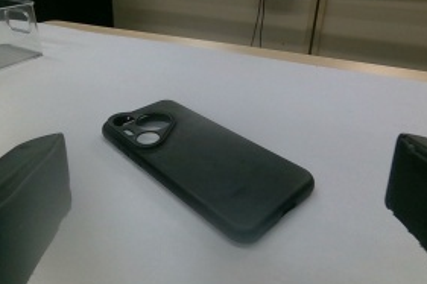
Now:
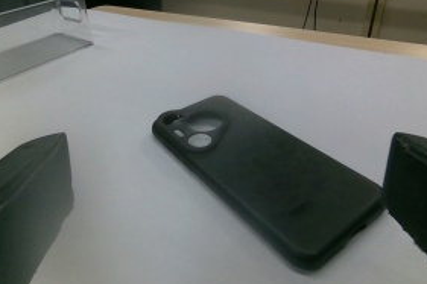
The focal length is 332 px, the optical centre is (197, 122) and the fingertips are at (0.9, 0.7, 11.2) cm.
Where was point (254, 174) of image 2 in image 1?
[198, 165]
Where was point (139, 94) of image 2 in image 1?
[89, 100]
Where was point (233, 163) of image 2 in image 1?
[179, 156]
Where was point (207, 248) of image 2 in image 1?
[153, 231]
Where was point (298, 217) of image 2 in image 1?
[237, 199]
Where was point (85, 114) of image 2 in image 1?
[34, 119]
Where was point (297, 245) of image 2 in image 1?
[235, 222]
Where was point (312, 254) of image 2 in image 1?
[249, 228]
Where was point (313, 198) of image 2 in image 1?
[251, 182]
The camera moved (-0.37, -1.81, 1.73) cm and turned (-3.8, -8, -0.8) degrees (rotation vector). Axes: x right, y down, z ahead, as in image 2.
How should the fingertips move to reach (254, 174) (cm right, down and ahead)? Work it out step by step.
Same point in image 1: (198, 165)
Lens distortion: small
With the camera's turn undone = (198, 165) rotated by (3.8, 8, 0.8) degrees = (244, 143)
Disparity in y = 143 − 174 = -31 px
Pixels from centre = 143 − 122 = 21 px
Depth = (focal length × move down − pixels from centre × move ahead) ÷ disparity = (332 × (-1.81) − 21 × 1.73) ÷ (-31) = (-600.92 − 36.33) ÷ (-31) = -637.25 ÷ (-31) = 20.6 cm
Right of the camera = (x − centre x) × depth ÷ focal length = (254 − 197) × 20.6 ÷ 332 = 3.5 cm
Down from the camera = (y − centre y) × depth ÷ focal length = (174 − 122) × 20.6 ÷ 332 = 3.2 cm
Offset = (right, down, depth) − fingertips = (3.5, 3.2, 20.6) − (0.9, 0.7, 11.2) = (2.6, 2.5, 9.4) cm
Would closing now pinch that exact spot? no
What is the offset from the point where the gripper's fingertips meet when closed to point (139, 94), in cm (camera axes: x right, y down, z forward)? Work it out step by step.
Same point in image 1: (89, 100)
Lens distortion: small
With the camera's turn undone = (89, 100) rotated by (3.8, 8, 0.8) degrees = (138, 78)
Disparity in y = 78 − 94 = -16 px
Pixels from centre = 78 − 122 = -44 px
Depth = (focal length × move down − pixels from centre × move ahead) ÷ disparity = (332 × (-1.81) − (-44) × 1.73) ÷ (-16) = (-600.92 − (-76.12)) ÷ (-16) = -524.8 ÷ (-16) = 32.8 cm
Right of the camera = (x − centre x) × depth ÷ focal length = (139 − 197) × 32.8 ÷ 332 = -5.7 cm
Down from the camera = (y − centre y) × depth ÷ focal length = (94 − 122) × 32.8 ÷ 332 = -2.8 cm
Offset = (right, down, depth) − fingertips = (-5.7, -2.8, 32.8) − (0.9, 0.7, 11.2) = (-6.6, -3.5, 21.6) cm
Would closing now pinch that exact spot? no
